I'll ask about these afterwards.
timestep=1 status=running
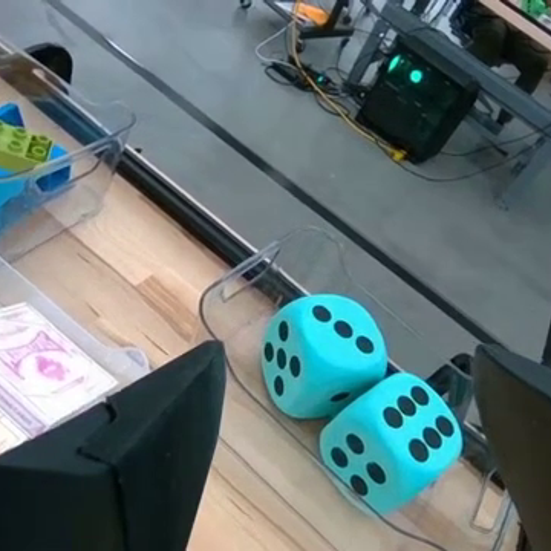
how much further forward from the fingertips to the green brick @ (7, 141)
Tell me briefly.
29.4 centimetres in the pointing direction.
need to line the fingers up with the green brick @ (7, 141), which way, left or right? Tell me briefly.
Left.
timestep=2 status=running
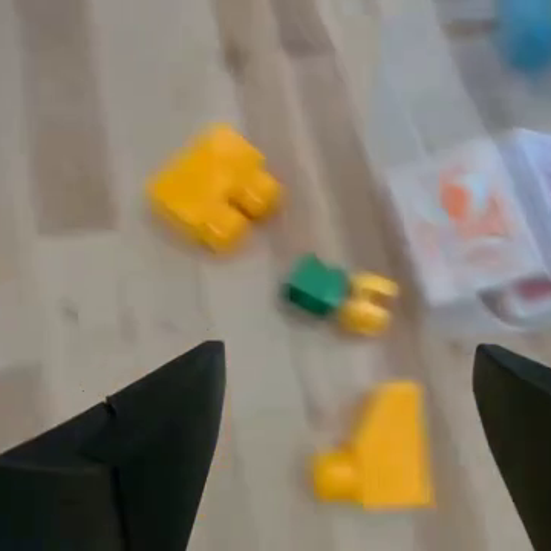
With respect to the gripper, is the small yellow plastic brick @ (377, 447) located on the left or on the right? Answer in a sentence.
I'd say right.
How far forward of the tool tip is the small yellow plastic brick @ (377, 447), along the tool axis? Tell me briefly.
11.5 centimetres.
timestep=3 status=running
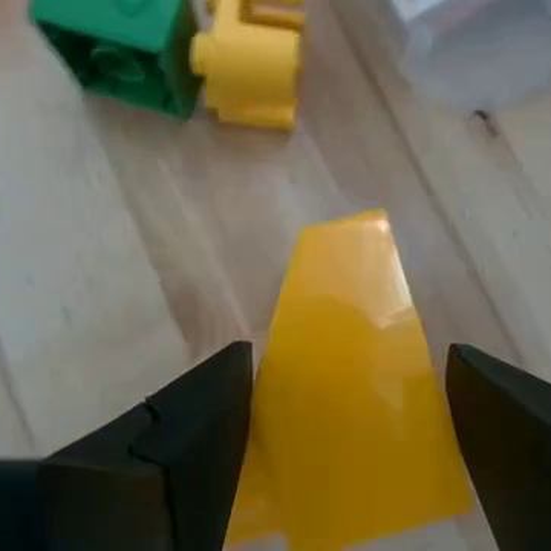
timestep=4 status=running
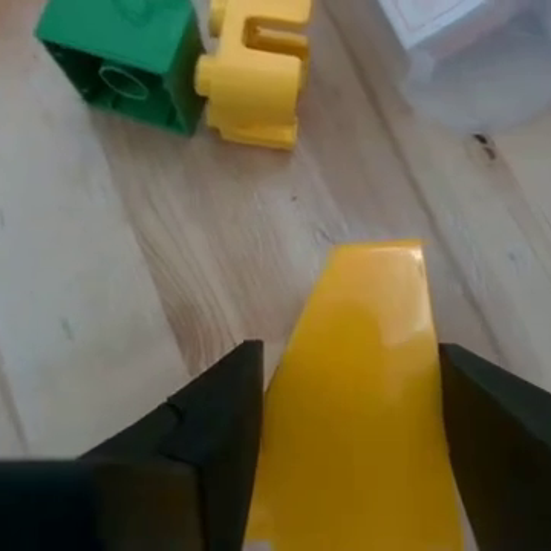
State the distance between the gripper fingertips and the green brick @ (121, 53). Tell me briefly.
Approximately 8.6 centimetres.
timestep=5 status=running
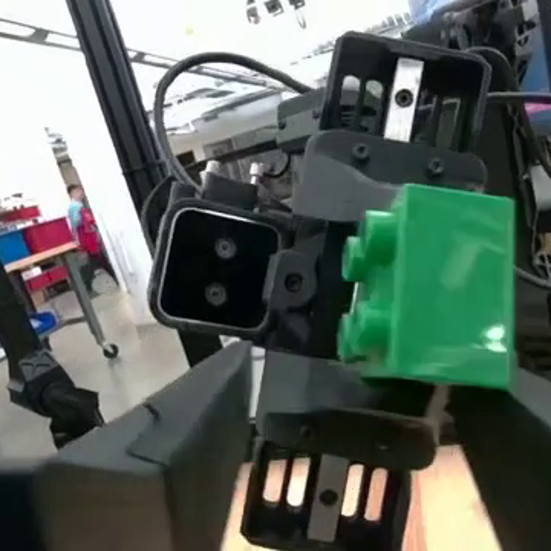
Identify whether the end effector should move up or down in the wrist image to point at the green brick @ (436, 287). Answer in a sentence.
Go up to aim at the green brick @ (436, 287).
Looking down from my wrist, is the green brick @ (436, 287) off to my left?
no
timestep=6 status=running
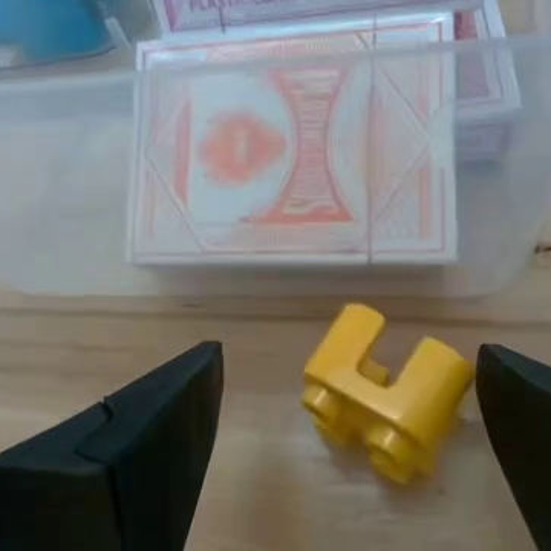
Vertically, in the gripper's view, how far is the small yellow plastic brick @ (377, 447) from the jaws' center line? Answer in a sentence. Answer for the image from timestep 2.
Jog 11.8 centimetres down.
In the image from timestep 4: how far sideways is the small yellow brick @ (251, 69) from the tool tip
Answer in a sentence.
It's 2.2 centimetres to the left.
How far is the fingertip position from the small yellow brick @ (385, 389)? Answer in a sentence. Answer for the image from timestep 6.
That's about 1.3 centimetres.
